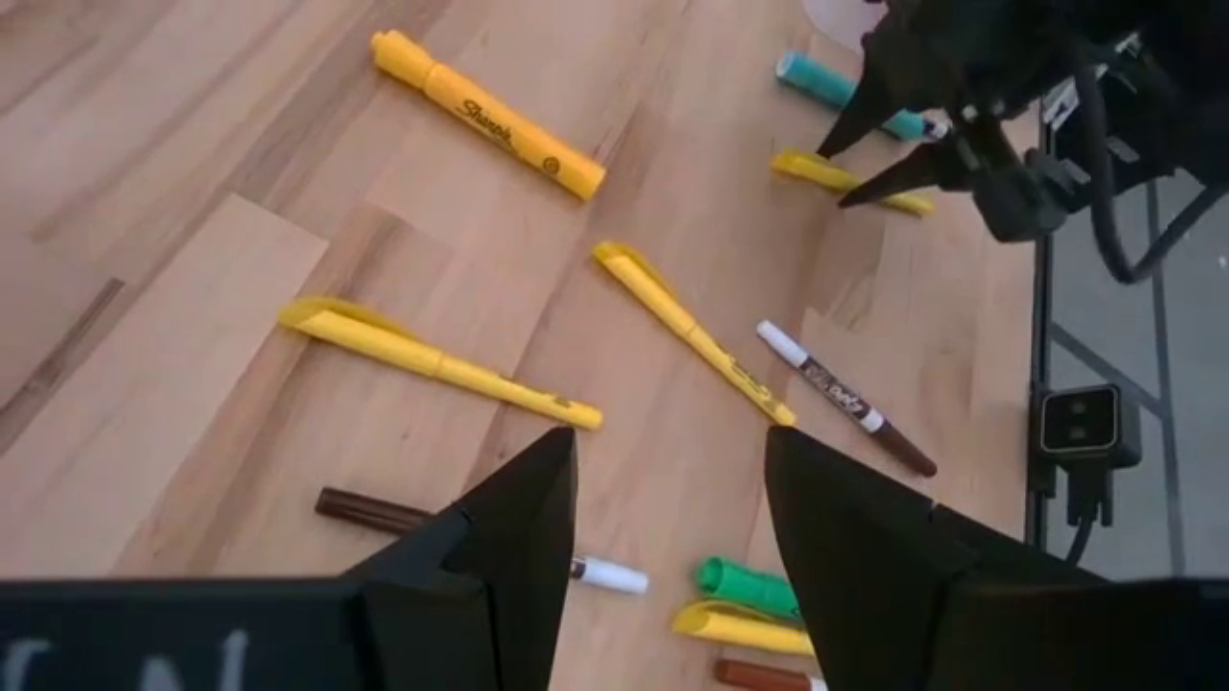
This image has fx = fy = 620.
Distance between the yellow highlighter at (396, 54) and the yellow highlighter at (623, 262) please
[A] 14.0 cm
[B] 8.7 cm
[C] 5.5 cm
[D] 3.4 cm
[A] 14.0 cm

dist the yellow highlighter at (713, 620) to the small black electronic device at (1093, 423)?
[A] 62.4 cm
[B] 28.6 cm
[B] 28.6 cm

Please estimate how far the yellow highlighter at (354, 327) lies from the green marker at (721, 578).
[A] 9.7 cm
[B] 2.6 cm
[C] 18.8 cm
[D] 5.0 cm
[C] 18.8 cm

